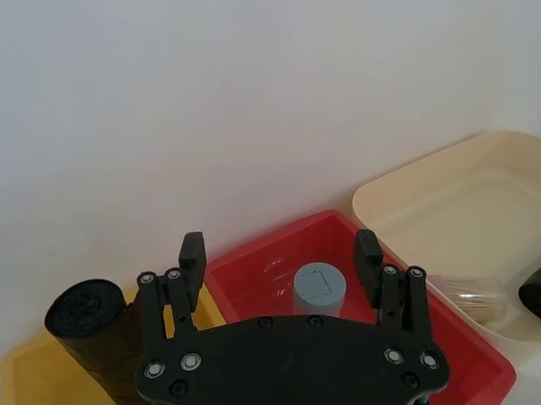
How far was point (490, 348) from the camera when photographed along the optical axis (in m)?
0.300

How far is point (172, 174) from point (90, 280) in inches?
4.49

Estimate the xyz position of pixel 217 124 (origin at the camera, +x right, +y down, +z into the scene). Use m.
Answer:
(-0.047, -0.069, 0.313)

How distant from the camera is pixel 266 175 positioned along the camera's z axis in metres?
0.377

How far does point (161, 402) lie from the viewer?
93mm

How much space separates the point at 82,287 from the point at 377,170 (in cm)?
38.6

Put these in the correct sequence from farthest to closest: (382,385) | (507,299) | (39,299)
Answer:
(507,299) > (39,299) > (382,385)

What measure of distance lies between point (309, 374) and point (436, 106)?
0.472 meters

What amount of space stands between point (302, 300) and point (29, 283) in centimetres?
22.9

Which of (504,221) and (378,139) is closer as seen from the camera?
(378,139)

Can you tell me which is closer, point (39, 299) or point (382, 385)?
point (382, 385)

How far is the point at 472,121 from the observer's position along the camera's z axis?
0.542 meters

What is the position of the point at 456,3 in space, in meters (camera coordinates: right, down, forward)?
(0.208, -0.223, 0.390)

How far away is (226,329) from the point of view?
112mm

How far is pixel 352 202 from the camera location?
1.470 ft

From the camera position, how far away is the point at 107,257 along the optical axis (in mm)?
315

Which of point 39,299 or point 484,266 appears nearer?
point 39,299

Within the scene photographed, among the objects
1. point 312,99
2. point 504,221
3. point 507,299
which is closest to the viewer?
point 312,99

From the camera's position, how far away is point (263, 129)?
34.5 cm

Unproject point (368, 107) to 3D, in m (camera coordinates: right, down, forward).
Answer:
(0.113, -0.111, 0.409)

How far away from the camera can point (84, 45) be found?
23.0 cm

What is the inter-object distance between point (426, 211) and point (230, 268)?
343 mm

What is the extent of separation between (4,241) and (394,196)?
1.477ft
